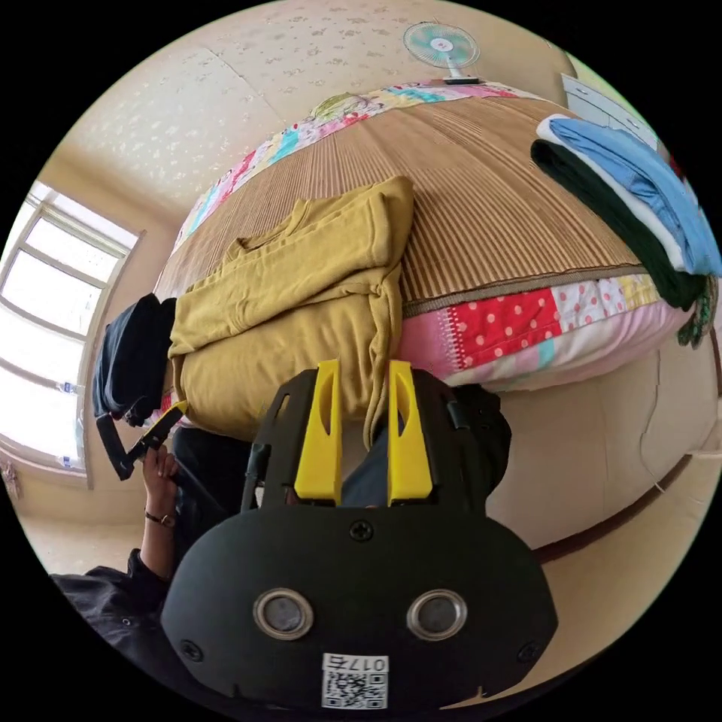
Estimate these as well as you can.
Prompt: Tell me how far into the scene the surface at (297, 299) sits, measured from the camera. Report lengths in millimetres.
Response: 227

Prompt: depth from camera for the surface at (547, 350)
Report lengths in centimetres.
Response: 16.1

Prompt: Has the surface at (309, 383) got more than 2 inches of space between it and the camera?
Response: Yes

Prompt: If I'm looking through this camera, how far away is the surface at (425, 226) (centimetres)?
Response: 21.4

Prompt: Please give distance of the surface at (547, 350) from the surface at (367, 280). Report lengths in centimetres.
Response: 19.8

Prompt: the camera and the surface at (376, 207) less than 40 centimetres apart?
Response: Yes

